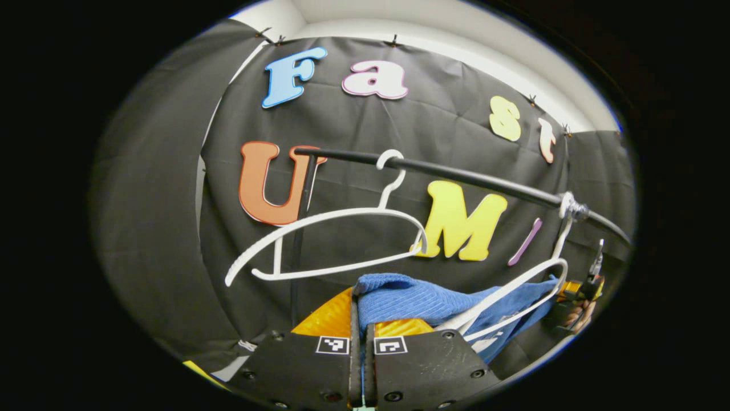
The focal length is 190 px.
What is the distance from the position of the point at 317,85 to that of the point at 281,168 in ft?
1.16

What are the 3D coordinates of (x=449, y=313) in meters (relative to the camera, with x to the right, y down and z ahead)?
(0.057, 0.079, 0.091)

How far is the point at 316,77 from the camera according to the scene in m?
0.47

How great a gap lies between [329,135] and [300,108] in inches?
6.23

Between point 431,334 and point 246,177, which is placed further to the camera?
point 246,177

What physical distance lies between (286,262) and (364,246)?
10.79 inches

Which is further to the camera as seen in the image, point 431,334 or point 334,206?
point 334,206

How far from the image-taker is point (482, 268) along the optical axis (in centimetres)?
55.4

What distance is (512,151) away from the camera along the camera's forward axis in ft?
1.66

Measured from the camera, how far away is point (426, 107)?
0.50 metres

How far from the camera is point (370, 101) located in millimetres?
497

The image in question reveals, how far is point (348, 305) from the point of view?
106 millimetres

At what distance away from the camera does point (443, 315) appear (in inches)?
3.55

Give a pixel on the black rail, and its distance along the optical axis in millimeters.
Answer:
(457, 176), 183 millimeters

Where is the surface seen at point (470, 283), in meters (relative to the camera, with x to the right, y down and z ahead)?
(0.420, 0.340, 0.567)

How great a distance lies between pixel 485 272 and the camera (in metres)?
0.55

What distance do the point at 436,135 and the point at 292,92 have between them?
518mm

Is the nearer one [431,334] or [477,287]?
[431,334]
